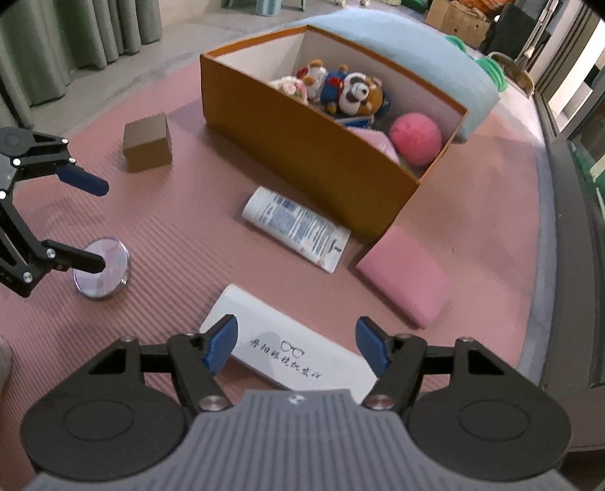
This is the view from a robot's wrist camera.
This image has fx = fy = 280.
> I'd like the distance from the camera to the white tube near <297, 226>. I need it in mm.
I'd say 278 millimeters.
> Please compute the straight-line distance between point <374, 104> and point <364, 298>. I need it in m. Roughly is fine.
Somewhere around 0.28 meters.
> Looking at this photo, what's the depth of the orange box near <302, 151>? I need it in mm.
Approximately 272 millimeters.
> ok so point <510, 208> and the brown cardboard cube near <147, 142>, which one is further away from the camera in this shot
Farther: point <510, 208>
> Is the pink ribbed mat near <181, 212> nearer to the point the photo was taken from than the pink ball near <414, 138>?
Yes.
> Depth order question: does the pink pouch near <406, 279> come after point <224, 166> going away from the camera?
No.
